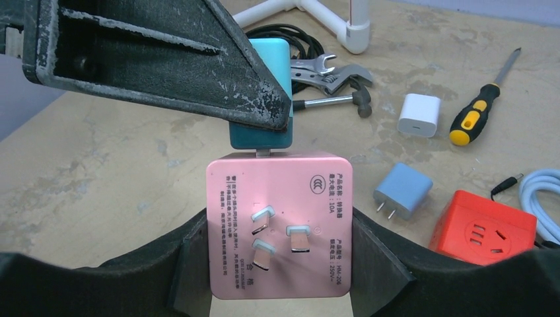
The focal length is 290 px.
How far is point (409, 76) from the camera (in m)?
0.399
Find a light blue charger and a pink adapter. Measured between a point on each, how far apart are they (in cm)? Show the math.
Light blue charger: pixel (247, 138), depth ≈ 11.6 cm
Pink adapter: pixel (279, 198), depth ≈ 11.4 cm
Gap in the image plane ≈ 2.7 cm
Depth gap = 11.6 − 11.4 = 0.2 cm
Distance = √(gap in the image plane² + depth gap²) = √(2.7² + 0.2²) = 2.7 cm
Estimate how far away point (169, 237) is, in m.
0.099
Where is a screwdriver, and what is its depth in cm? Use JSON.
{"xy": [469, 122], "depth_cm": 30.7}
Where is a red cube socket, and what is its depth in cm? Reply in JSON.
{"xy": [485, 231], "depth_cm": 21.7}
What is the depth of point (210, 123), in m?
0.417
